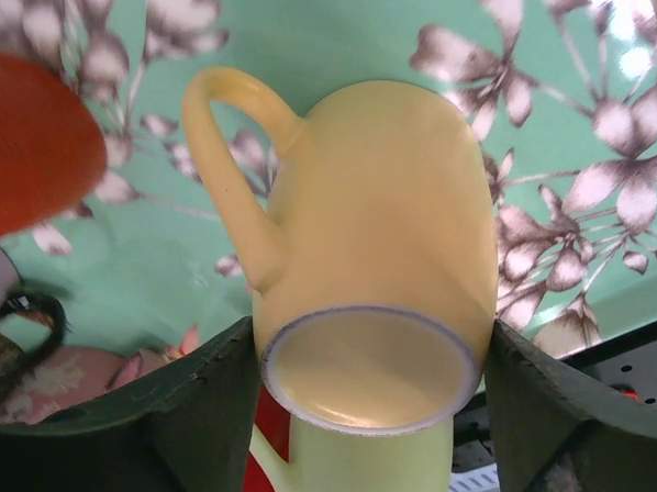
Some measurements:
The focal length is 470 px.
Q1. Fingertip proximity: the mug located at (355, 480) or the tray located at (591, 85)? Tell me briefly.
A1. Should be the mug.

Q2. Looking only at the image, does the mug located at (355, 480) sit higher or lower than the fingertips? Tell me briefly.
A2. The mug located at (355, 480) is lower in the image.

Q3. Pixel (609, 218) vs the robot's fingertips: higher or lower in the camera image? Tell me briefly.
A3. Pixel (609, 218) is higher in the camera image.

